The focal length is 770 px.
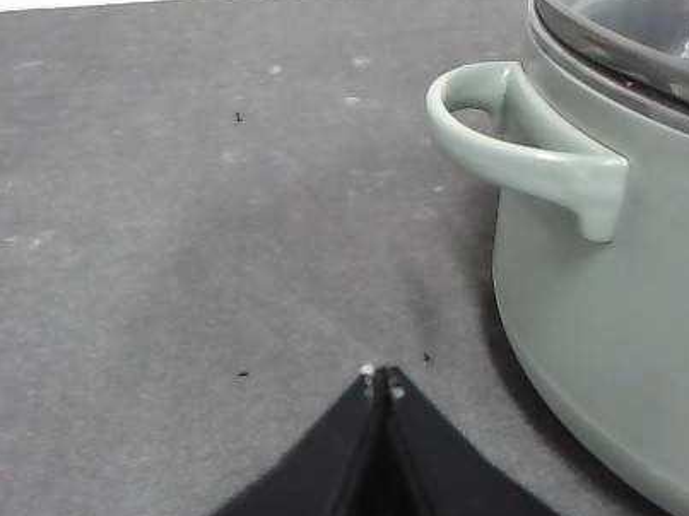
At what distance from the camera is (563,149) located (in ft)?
0.684

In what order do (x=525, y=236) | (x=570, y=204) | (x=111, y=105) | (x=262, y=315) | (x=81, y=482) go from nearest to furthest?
(x=570, y=204) < (x=525, y=236) < (x=81, y=482) < (x=262, y=315) < (x=111, y=105)

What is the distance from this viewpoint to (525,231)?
25.0 centimetres

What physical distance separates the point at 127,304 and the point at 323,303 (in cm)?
8.7

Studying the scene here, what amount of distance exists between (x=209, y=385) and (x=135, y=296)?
0.072 metres

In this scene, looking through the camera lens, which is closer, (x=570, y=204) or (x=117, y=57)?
(x=570, y=204)

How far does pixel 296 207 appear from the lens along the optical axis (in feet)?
1.340

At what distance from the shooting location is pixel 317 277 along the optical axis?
0.358 m

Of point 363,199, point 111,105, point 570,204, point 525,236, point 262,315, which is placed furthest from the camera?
point 111,105

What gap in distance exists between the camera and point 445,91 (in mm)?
230

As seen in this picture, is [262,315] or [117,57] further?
[117,57]

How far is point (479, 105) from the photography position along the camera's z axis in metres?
0.247

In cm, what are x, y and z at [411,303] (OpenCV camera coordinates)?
(2.9, 2.0, 33.9)

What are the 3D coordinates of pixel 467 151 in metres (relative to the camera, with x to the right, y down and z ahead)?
(0.033, -0.029, 0.205)

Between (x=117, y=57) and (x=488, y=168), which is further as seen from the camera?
(x=117, y=57)

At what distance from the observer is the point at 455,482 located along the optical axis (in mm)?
90

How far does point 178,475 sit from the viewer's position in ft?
0.892

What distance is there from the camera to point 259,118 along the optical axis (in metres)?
0.500

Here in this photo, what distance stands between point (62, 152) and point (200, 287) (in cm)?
17.6

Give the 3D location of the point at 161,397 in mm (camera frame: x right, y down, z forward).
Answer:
(-70, 53, 302)

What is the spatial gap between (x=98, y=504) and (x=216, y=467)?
0.128 ft

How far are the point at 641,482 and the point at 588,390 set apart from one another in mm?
30

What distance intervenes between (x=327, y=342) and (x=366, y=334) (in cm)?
1.7
